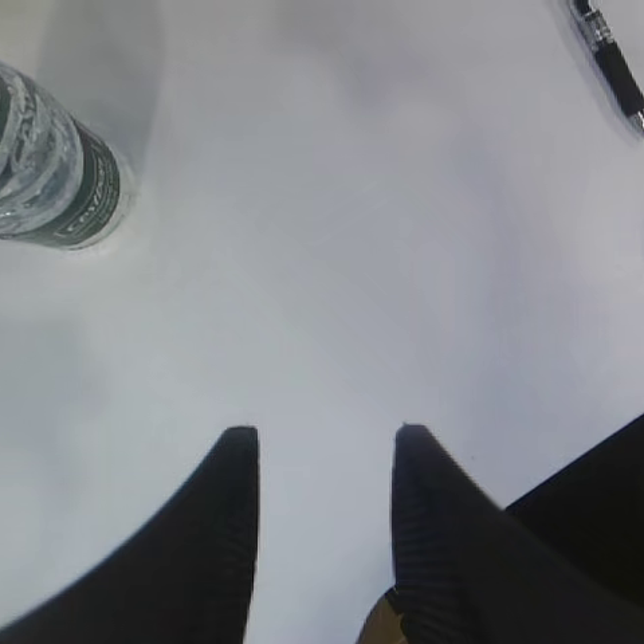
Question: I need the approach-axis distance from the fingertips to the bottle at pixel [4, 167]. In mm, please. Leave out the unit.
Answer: 125

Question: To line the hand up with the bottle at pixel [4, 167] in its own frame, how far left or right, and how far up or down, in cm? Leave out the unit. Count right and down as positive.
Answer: -10.8, -3.3

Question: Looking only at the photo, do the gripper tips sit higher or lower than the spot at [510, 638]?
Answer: higher

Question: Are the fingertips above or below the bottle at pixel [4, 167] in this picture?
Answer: below

